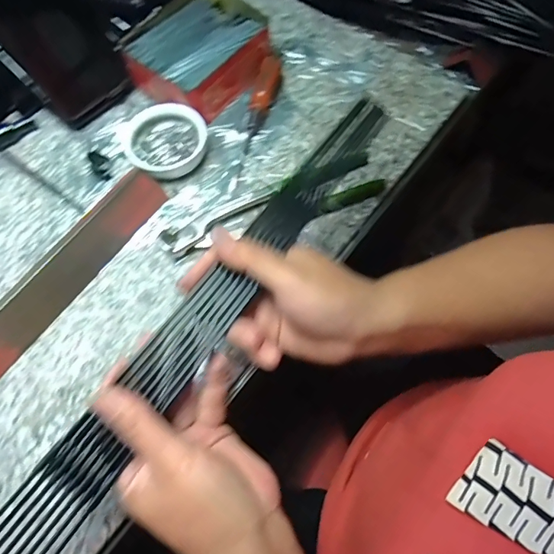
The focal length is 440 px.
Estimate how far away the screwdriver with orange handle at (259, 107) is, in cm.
42.3
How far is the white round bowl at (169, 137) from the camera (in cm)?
40.8
